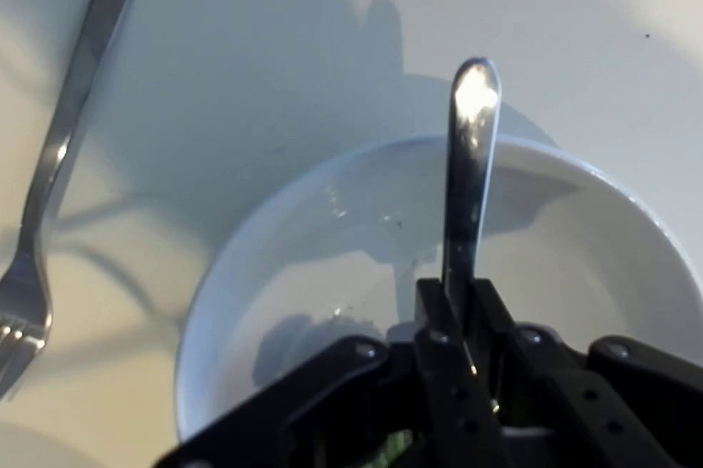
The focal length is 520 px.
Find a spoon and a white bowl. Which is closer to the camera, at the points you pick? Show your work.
Spoon: at (469, 156), depth: about 15.4 cm
White bowl: at (638, 283), depth: about 20.1 cm
Depths: 15.4 < 20.1
Closer to the camera: spoon
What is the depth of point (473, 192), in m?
0.158
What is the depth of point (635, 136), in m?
0.216
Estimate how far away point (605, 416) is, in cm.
9.1
